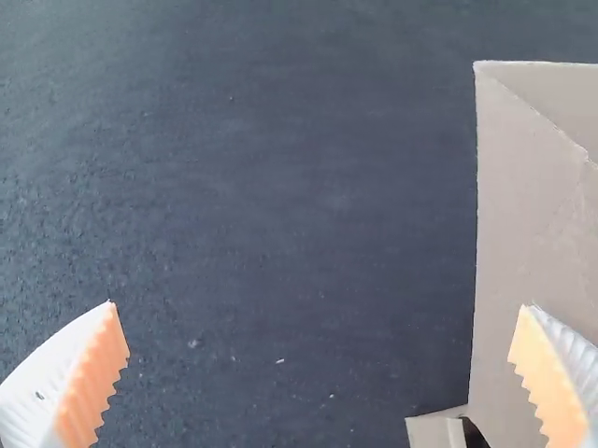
Query: So how far away from us is the point at (269, 206) in this picture? Answer in a sentence.
Result: The distance from the camera to the point at (269, 206) comes out to 11.8 inches.
Query: Range to the point at (473, 266)? Answer in a sentence.
Result: From where the picture was taken, the point at (473, 266) is about 11.5 inches away.
Query: Find the distance between the point at (182, 384) and the camera. Answer in a sentence.
Result: The range from the camera to the point at (182, 384) is 10.3 inches.
